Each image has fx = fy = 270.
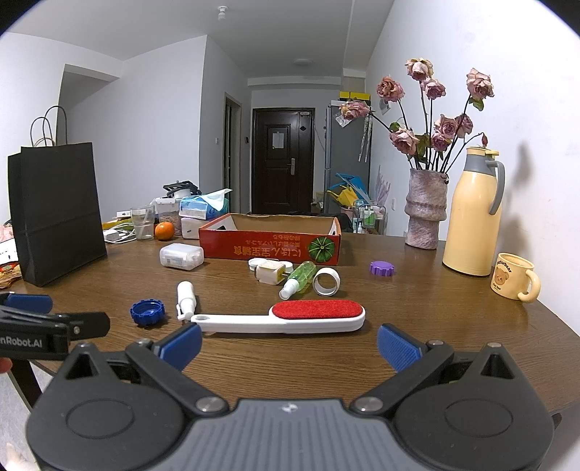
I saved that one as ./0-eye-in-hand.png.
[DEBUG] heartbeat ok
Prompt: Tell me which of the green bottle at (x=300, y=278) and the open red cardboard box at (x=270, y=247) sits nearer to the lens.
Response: The green bottle is closer to the camera.

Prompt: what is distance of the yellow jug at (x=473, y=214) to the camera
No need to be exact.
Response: The camera is 513 millimetres from the yellow jug at (x=473, y=214).

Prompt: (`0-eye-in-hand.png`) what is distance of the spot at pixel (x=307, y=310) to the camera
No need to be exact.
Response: I'd estimate 348 millimetres.

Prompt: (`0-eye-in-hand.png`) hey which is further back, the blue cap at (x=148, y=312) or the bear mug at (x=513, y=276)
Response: That would be the bear mug.

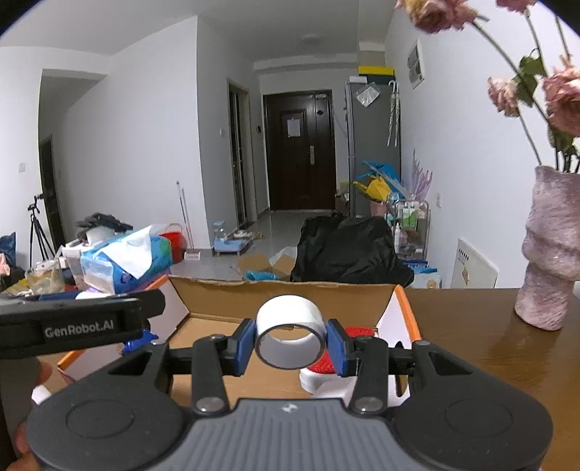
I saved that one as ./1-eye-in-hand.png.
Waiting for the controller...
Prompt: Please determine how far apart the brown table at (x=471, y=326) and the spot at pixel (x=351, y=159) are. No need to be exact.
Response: 2537 millimetres

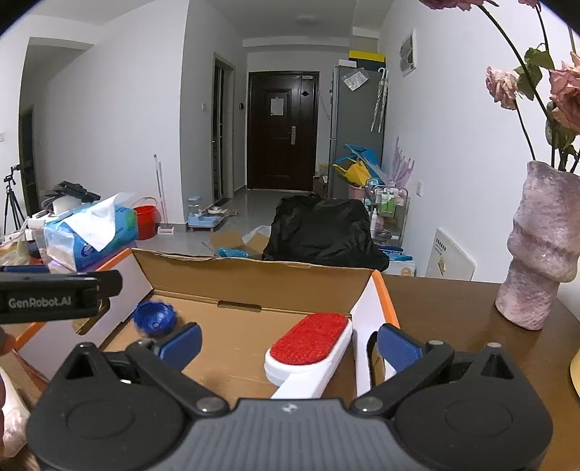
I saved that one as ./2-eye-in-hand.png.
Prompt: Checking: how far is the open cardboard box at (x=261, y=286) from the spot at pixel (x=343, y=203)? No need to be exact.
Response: About 1113 millimetres apart.

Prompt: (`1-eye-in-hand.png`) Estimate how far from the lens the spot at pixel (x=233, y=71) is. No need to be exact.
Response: The spot at pixel (x=233, y=71) sits about 2882 millimetres away.

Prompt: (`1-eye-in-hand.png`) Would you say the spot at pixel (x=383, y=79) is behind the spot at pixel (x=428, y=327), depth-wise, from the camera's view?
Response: Yes

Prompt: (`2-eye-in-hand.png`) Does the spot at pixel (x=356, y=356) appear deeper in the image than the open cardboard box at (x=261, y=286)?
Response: No

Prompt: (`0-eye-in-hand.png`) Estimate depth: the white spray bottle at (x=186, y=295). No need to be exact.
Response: Roughly 384 millimetres.

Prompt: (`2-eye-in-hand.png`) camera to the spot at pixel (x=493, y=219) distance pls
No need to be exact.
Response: I'd say 729 millimetres.

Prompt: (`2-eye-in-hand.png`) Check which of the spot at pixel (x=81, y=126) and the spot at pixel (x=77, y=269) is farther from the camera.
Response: the spot at pixel (x=81, y=126)

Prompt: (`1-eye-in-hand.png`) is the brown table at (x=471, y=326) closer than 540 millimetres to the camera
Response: Yes

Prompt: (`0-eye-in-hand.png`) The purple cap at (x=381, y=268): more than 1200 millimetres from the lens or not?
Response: No

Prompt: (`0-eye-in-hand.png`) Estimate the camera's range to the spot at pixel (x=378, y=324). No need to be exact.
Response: 367 millimetres, roughly.

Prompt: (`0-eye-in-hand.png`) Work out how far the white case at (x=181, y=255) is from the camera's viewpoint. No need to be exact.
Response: Depth: 531 millimetres.

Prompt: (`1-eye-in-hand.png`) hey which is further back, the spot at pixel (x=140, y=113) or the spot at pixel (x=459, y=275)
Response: It's the spot at pixel (x=140, y=113).

